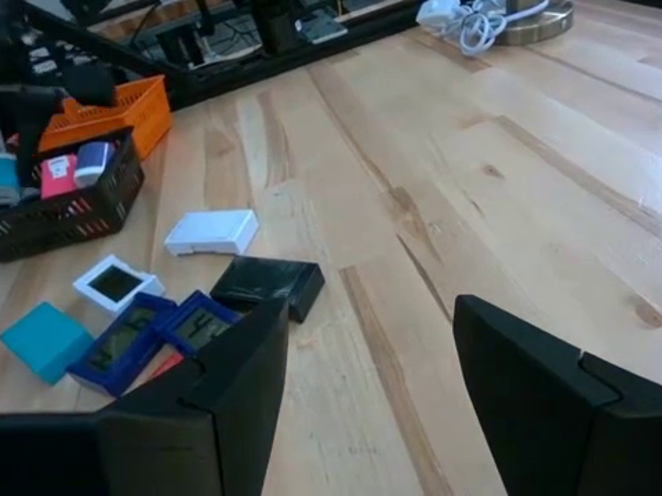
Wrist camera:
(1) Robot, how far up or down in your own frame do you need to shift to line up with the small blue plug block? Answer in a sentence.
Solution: I'd say 0.097 meters down.
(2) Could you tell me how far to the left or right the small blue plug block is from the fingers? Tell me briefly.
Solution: Probably 0.194 meters to the left.
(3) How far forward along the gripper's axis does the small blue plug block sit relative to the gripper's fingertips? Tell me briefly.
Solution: Approximately 0.146 meters.
